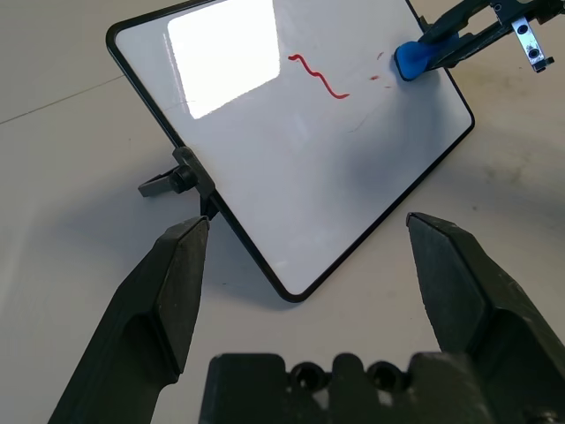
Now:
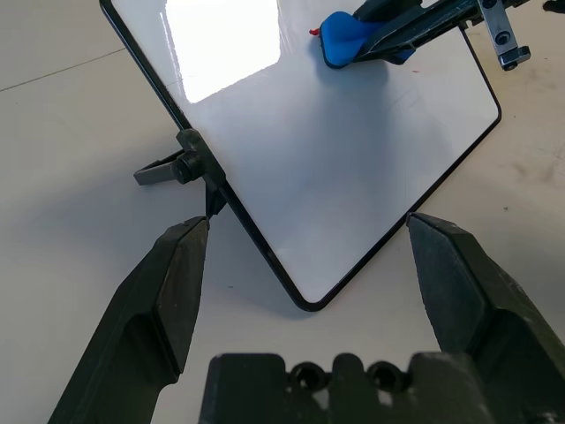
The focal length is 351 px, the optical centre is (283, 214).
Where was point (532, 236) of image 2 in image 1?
[499, 232]
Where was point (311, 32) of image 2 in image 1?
[290, 58]
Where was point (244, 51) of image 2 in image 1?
[230, 78]
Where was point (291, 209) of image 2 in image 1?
[275, 213]
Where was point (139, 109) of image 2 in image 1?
[141, 127]
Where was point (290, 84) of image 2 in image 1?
[271, 104]
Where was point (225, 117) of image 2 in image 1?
[214, 135]
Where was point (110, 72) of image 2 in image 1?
[114, 95]
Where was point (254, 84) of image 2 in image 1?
[239, 105]
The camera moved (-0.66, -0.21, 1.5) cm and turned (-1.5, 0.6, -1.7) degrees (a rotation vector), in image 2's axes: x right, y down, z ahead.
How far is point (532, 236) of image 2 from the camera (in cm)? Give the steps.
Match in image 1: (499, 232)
Lens distortion: small
With the camera's turn undone = (499, 232) rotated by (1.5, -0.6, 1.7) degrees = (493, 229)
Parallax in x = 493 - 532 = -39 px
Pixels from centre = 493 - 283 = 210 px
Depth = (focal length * move right - pixels from centre * move ahead) / parallax = (351 * (-0.66) - 210 * 1.5) / (-39) = (-231.66 - 315) / (-39) = -546.66 / (-39) = 14.0 cm
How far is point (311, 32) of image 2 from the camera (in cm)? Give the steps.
Match in image 1: (290, 58)
Lens distortion: small
With the camera's turn undone = (290, 58) rotated by (1.5, -0.6, 1.7) degrees = (291, 47)
Parallax in x = 291 - 311 = -20 px
Pixels from centre = 291 - 283 = 8 px
Depth = (focal length * move right - pixels from centre * move ahead) / parallax = (351 * (-0.66) - 8 * 1.5) / (-20) = (-231.66 - 12) / (-20) = -243.66 / (-20) = 12.2 cm
